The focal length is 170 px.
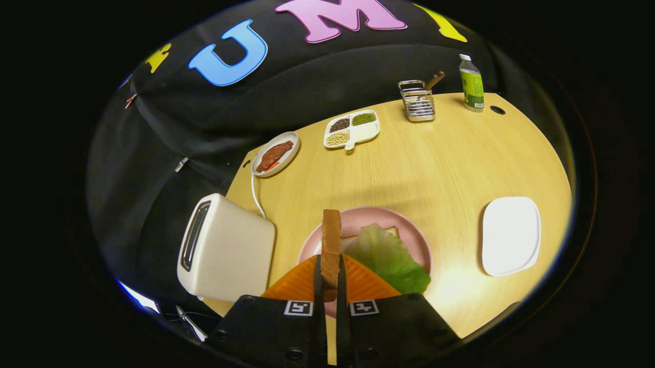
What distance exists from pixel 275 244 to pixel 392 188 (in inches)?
10.80

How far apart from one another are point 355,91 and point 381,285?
636 mm

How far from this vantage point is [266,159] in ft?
1.738

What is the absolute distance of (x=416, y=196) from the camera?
0.863 ft

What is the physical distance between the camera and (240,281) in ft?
0.708

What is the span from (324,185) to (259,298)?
32.2 cm

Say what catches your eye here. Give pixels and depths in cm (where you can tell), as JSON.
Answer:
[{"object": "green label", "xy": [471, 84]}, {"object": "light wooden table", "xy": [435, 163], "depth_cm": 28.0}, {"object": "metal wire rack", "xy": [418, 102]}, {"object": "round pink plate", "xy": [409, 237], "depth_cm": 21.5}, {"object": "green lettuce leaf", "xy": [391, 258]}, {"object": "white square tray", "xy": [510, 236]}]

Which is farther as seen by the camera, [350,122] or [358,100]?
[358,100]

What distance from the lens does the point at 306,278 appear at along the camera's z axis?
10.0 cm

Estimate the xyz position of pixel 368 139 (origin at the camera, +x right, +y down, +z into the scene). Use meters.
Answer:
(0.087, -0.145, 0.385)

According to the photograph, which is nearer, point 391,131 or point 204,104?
point 391,131

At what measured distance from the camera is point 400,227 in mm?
229

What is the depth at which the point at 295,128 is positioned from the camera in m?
0.660

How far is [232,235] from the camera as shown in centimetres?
23.1

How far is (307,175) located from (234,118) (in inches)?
20.87

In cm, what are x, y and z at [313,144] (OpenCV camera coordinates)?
(-5.8, -16.6, 50.6)

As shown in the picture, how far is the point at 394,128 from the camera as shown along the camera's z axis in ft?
1.277
